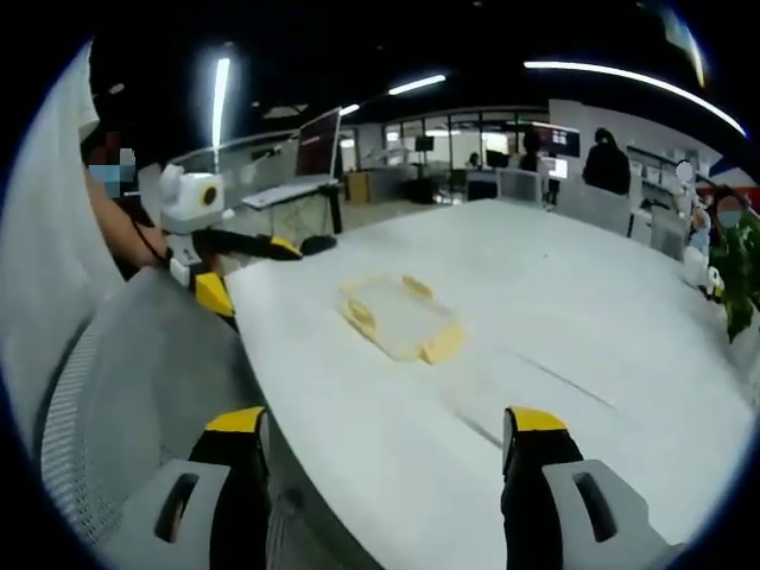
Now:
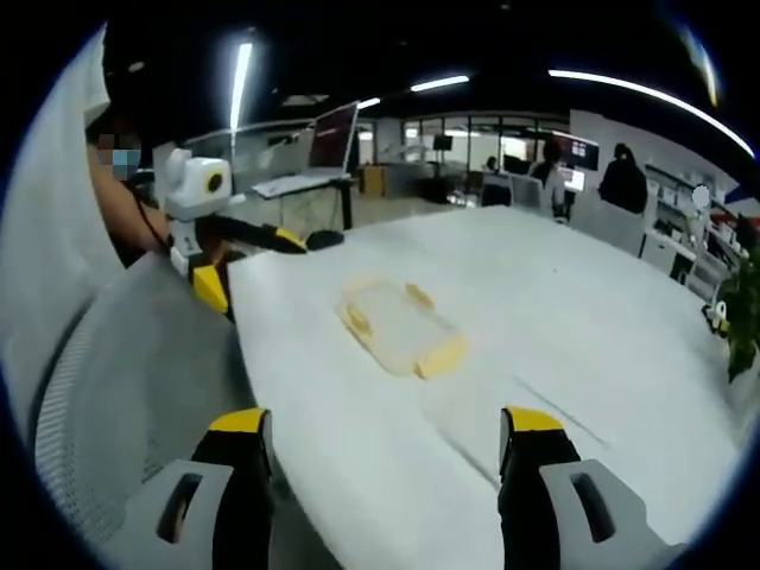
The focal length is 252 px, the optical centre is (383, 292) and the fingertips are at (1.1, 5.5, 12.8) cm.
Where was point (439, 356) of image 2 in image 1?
[443, 341]
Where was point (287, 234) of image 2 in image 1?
[282, 241]
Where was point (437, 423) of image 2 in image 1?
[445, 402]
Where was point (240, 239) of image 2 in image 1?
[236, 250]
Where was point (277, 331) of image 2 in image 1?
[279, 333]
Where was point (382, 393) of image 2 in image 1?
[390, 380]
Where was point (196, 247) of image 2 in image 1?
[196, 257]
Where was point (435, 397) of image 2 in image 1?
[441, 379]
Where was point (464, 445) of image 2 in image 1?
[474, 418]
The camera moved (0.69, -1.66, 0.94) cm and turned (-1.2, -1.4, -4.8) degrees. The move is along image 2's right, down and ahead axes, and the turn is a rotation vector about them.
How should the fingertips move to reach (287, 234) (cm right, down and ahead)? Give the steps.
Match in image 1: (282, 241)
Lens distortion: too large to triangulate
Depth ≈ 29.1 cm
Right of the camera ≈ -11.8 cm
Down from the camera ≈ -7.2 cm
Offset = (right, down, depth) - fingertips = (-11.8, -7.2, 29.1) - (1.1, 5.5, 12.8) = (-12.9, -12.7, 16.3) cm
Would the fingertips close on that exact spot? no
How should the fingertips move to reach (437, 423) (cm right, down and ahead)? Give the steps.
Match in image 1: (445, 402)
Lens distortion: too large to triangulate
Depth ≈ 20.4 cm
Right of the camera ≈ 4.9 cm
Down from the camera ≈ 11.9 cm
Offset = (right, down, depth) - fingertips = (4.9, 11.9, 20.4) - (1.1, 5.5, 12.8) = (3.8, 6.4, 7.6) cm
Would the fingertips close on that exact spot? no
